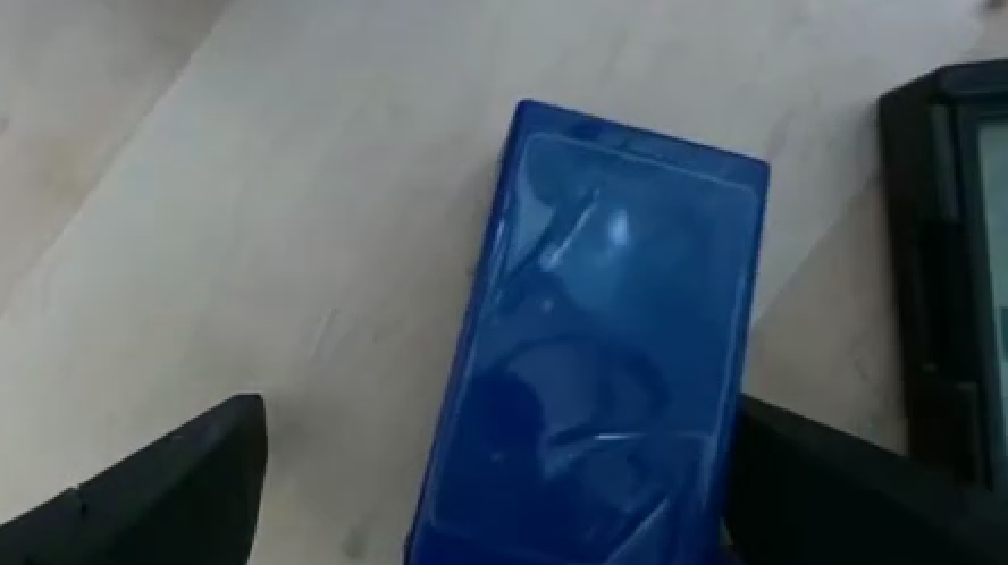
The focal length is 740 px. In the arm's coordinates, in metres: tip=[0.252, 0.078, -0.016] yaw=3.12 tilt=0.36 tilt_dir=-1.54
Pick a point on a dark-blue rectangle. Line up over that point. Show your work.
Dark-blue rectangle: pixel (595, 373)
Where the gripper would land: (482, 417)
Gap right in the picture ≈ 0.012 m
Gap up in the picture ≈ 0.009 m
Picture right, in the arm's axes = (cos(yaw), sin(yaw)) = (cos(3.12), sin(3.12)) = (-1.000, 0.022)
Picture up, in the arm's axes = (-sin(yaw), cos(yaw)) = (-0.022, -1.000)
Move = gap right × picture right + gap up × picture up = 0.012 × (-1.000, 0.022) + 0.009 × (-0.022, -1.000) = (-0.012, -0.009) m
Target = tip + move = (0.252, 0.078) + (-0.012, -0.009) = (0.240, 0.069) m
Length of the move = √((-0.012)² + (-0.009)²) = 0.015 m
Lined up before moving (within 0.02 m)? 0.015 < 0.02, so yes
